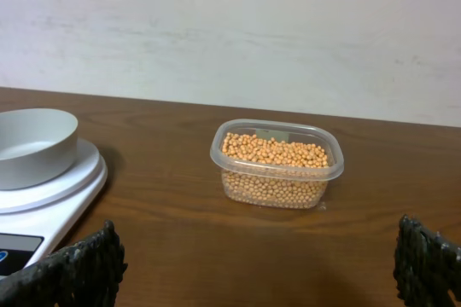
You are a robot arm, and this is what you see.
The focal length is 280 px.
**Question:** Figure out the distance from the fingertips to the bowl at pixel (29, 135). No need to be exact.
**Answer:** 379 millimeters

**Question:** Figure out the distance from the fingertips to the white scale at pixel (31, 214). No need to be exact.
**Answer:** 292 millimeters

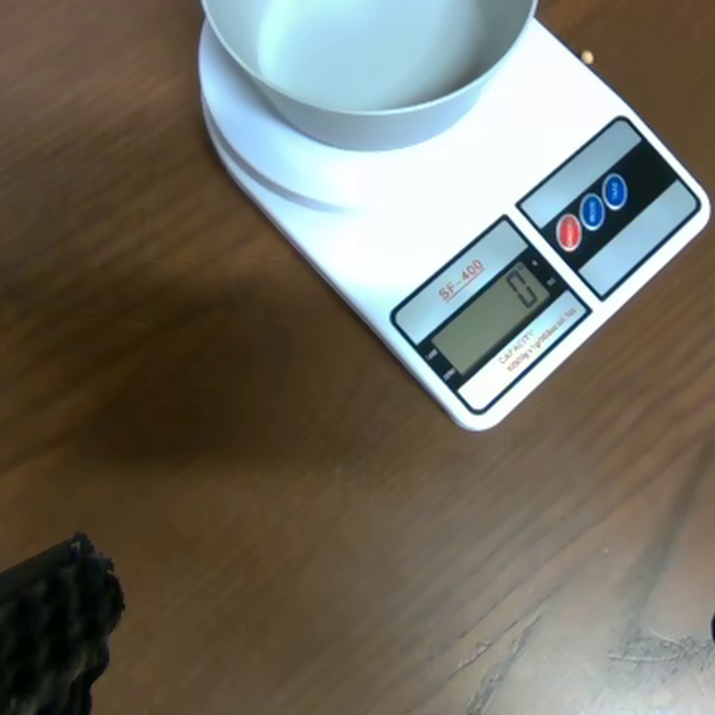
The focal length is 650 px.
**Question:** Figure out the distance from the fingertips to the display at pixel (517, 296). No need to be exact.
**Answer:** 188 millimeters

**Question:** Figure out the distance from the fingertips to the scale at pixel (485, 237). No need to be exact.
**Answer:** 196 millimeters

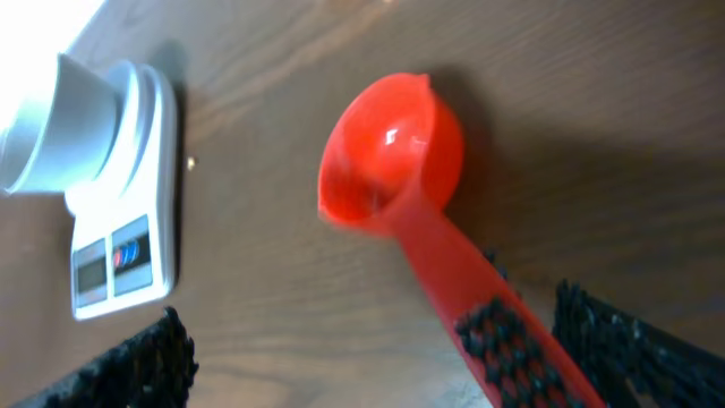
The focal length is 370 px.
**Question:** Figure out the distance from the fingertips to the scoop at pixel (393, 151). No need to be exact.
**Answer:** 93 millimeters

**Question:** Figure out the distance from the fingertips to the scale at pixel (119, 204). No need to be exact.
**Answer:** 285 millimeters

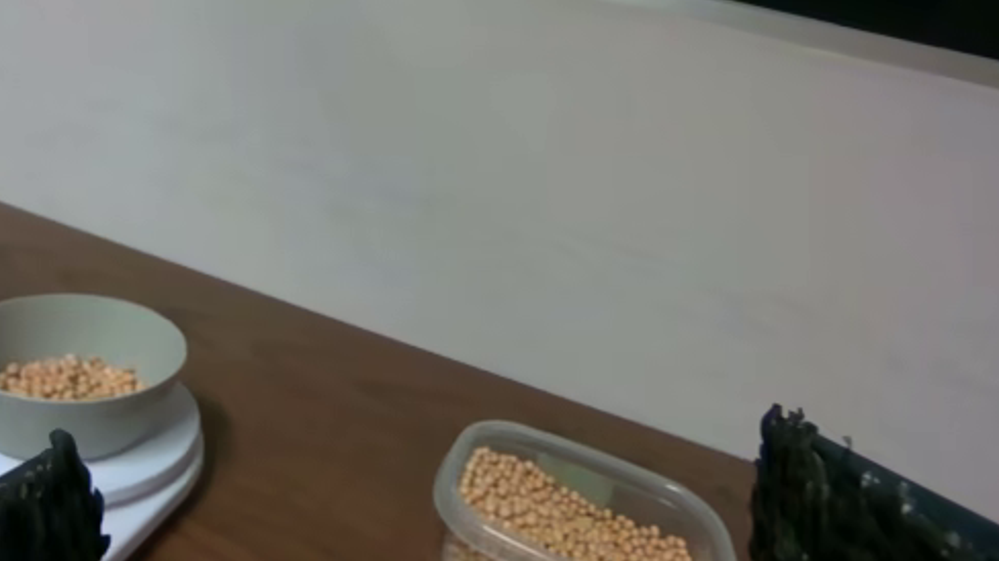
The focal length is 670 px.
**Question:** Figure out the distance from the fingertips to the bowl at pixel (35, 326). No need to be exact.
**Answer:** 379 millimeters

